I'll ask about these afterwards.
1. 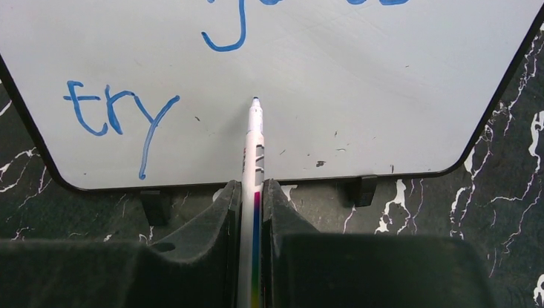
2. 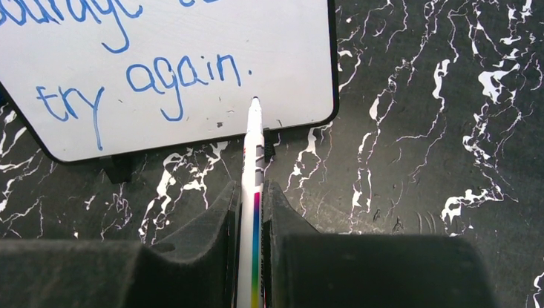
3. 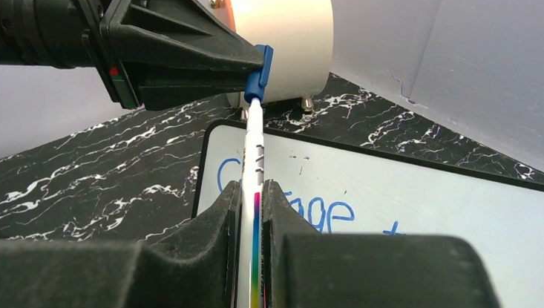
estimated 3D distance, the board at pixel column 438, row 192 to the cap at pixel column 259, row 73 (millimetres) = 162
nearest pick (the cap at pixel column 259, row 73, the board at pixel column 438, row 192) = cap
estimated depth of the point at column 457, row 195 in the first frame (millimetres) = 287
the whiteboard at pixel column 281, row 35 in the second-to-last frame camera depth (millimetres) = 262
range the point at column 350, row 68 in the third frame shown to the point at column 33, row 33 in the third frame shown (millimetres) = 683
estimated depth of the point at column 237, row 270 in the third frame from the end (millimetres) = 112
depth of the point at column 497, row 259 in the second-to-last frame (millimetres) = 290
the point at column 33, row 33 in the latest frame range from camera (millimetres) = 190
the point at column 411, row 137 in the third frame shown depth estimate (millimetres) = 585
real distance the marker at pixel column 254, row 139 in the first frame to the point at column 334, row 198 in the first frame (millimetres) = 138
